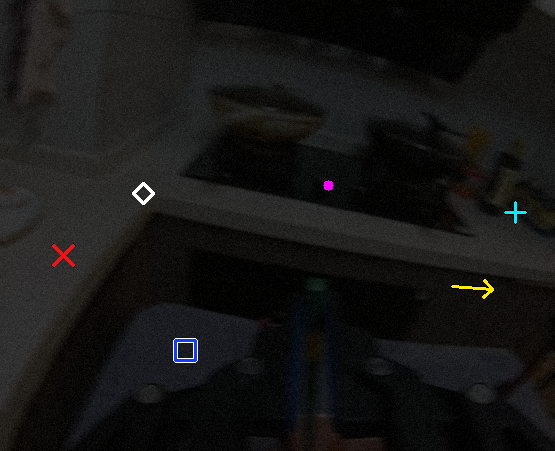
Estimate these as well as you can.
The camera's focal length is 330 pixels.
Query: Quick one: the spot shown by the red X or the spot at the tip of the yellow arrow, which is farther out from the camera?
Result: spot at the tip of the yellow arrow
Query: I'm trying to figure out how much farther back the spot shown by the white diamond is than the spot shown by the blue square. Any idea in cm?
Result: 20.7
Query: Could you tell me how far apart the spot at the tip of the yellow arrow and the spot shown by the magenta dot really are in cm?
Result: 53.1
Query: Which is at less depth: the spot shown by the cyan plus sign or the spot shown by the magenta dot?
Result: spot shown by the magenta dot
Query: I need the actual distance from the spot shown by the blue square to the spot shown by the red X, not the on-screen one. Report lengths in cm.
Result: 24.1
